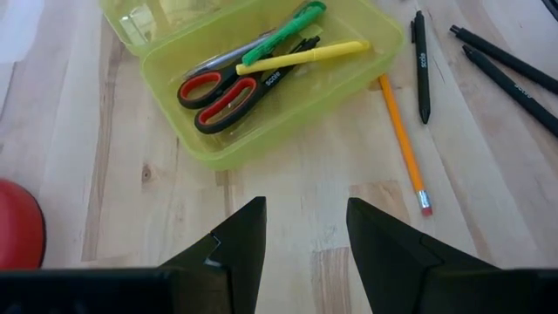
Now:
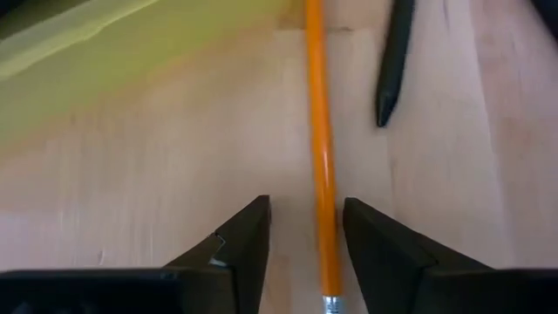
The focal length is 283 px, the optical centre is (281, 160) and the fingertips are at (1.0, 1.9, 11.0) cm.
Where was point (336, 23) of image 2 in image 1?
[395, 86]
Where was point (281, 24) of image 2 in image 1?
[371, 89]
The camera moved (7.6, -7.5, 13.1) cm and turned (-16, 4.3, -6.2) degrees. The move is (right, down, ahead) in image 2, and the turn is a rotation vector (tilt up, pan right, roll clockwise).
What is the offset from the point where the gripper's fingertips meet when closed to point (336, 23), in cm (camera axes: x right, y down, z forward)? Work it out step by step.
Same point in image 1: (395, 86)
Lens distortion: small
Without the rotation = (395, 86) rotated by (16, -4.3, 6.2) degrees = (395, 10)
Shift in x = 395 - 336 = 59 px
Pixels from centre = 395 - 281 = 114 px
Depth = (focal length * move right - pixels from centre * move ahead) / shift = (283 * 7.6 - 114 * 13.1) / 59 = (2150.8 - 1493.4) / 59 = 657.4 / 59 = 11.1 cm
Right of the camera = (x - centre x) * depth / focal length = (336 - 281) * 11.1 / 283 = 2.2 cm
Down from the camera = (y - centre y) * depth / focal length = (23 - 160) * 11.1 / 283 = -5.4 cm
From the fingertips = (right, down, depth) - fingertips = (2.2, -5.4, 11.1) - (1.0, 1.9, 11.0) = (1.2, -7.3, 0.1) cm
Between the fingers? no
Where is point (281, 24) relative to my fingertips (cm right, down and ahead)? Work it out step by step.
Same point in image 1: (371, 89)
Lens distortion: small
Without the rotation = (371, 89) rotated by (16, -4.3, 6.2) degrees = (369, 10)
Shift in x = 369 - 281 = 88 px
Pixels from centre = 369 - 281 = 88 px
Depth = (focal length * move right - pixels from centre * move ahead) / shift = (283 * 7.6 - 88 * 13.1) / 88 = (2150.8 - 1152.8) / 88 = 998 / 88 = 11.3 cm
Right of the camera = (x - centre x) * depth / focal length = (281 - 281) * 11.3 / 283 = 0.0 cm
Down from the camera = (y - centre y) * depth / focal length = (24 - 160) * 11.3 / 283 = -5.4 cm
From the fingertips = (right, down, depth) - fingertips = (0.0, -5.4, 11.3) - (1.0, 1.9, 11.0) = (-1.0, -7.3, 0.3) cm
Between the fingers? no
